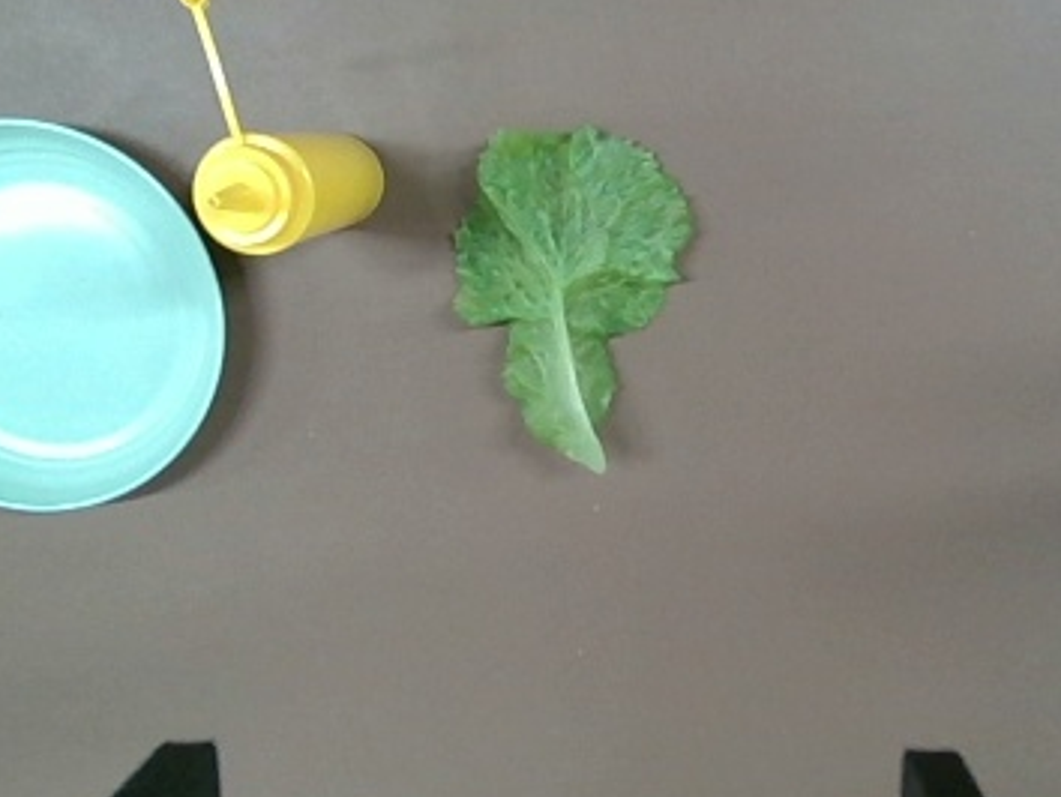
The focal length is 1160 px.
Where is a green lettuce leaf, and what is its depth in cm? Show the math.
Position in the image: (576, 229)
Edge pixels: (511, 393), (611, 136)
Span in pixels = √((611 − 511)² + (393 − 136)²) = 276 px
Real span ≈ 13.9 cm
Depth = focal length × real span / span in pixels = 1160 × 13.9 / 276 = 58.4 cm
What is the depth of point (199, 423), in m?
0.59
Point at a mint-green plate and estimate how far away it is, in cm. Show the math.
Position in the image: (25, 298)
Edge pixels: (25, 121), (25, 510)
Span in pixels = 510 − 121 = 389 px
Real span ≈ 19.8 cm
Depth = focal length × real span / span in pixels = 1160 × 19.8 / 389 = 59.0 cm
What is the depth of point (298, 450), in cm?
61.6
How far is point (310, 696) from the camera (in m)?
0.64
